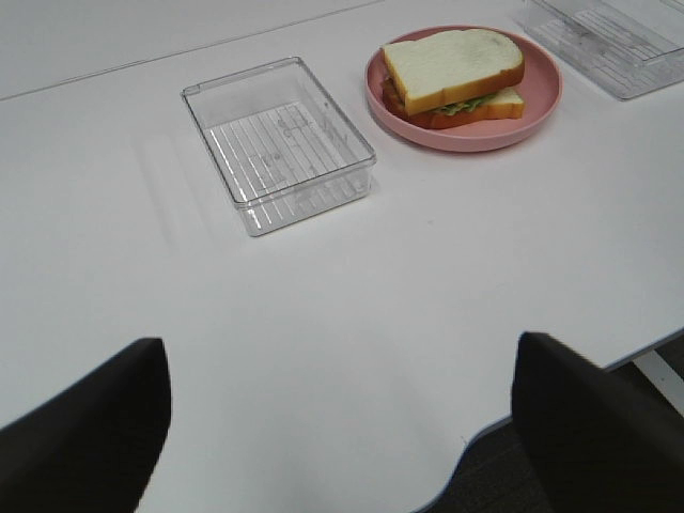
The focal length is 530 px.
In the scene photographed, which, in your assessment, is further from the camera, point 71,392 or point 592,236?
point 592,236

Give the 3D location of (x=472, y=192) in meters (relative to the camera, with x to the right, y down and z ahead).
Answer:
(0.126, -0.038, 0.500)

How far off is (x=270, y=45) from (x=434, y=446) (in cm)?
53.5

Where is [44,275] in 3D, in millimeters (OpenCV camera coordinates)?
(-253, 36, 455)

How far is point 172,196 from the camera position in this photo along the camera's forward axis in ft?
1.68

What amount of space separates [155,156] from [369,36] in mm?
323

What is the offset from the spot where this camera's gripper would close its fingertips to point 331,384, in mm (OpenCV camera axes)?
(-6, 77, 259)

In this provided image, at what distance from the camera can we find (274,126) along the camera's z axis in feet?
1.89

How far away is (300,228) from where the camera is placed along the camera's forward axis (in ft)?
1.57

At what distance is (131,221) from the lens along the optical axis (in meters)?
0.49

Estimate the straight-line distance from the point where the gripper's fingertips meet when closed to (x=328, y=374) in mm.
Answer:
273

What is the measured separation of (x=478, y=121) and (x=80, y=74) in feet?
1.59

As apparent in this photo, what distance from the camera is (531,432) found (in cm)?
11.2

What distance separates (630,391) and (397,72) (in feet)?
1.61

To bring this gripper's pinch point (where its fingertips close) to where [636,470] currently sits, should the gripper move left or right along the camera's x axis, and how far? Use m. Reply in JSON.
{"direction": "right", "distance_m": 0.043}

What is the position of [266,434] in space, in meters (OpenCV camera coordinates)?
(-0.050, 0.136, 0.358)

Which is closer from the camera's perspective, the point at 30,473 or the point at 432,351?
the point at 30,473

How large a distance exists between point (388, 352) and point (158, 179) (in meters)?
0.29

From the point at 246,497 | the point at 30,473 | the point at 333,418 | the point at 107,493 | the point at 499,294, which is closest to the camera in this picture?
the point at 30,473

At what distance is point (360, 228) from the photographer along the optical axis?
477mm

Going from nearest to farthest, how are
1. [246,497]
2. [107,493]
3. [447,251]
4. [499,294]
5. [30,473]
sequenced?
[30,473] < [107,493] < [246,497] < [499,294] < [447,251]

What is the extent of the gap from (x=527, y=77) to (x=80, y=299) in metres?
0.51

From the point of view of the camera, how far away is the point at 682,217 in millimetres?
471

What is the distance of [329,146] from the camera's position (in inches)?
21.71

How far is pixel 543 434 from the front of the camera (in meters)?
0.11

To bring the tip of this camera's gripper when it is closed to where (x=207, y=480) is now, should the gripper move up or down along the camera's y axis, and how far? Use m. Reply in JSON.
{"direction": "down", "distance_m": 0.127}

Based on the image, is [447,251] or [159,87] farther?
[159,87]
